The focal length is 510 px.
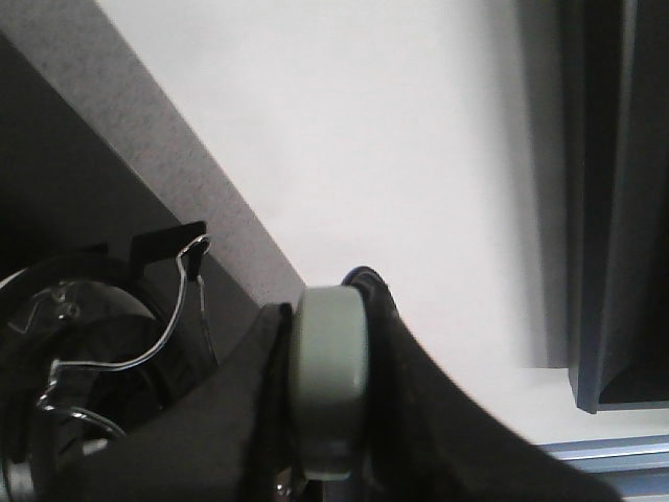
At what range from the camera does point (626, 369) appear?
2.396 feet

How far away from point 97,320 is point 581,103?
33.6 cm

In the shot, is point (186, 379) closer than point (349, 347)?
No

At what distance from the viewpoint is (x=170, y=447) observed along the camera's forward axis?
2.42 inches

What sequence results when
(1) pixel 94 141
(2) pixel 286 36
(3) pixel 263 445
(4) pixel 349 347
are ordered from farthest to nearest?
(2) pixel 286 36, (1) pixel 94 141, (4) pixel 349 347, (3) pixel 263 445

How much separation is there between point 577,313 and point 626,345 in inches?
5.12

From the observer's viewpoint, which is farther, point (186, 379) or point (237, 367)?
point (186, 379)

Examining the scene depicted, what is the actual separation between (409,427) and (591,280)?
0.502m

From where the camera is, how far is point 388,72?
402mm

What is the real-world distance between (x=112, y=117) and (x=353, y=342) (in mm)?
309

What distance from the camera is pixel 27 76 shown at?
284 millimetres

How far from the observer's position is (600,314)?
1.816ft

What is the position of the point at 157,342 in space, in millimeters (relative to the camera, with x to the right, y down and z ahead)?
(-92, 59, 267)

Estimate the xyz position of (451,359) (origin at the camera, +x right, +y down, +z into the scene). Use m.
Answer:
(0.181, 0.205, 0.803)

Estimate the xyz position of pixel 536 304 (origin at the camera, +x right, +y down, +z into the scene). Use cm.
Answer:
(26.2, 10.0, 66.9)

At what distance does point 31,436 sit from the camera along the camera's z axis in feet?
0.684

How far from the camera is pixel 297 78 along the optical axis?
0.408m

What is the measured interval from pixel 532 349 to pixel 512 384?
13.0cm

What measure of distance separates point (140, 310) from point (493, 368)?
66.1 cm

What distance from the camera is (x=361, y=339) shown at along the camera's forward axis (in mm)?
102

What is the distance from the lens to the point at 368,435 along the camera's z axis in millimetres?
98

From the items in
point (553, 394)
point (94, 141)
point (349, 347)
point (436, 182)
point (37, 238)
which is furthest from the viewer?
point (553, 394)

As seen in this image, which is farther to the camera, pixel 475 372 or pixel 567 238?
pixel 475 372
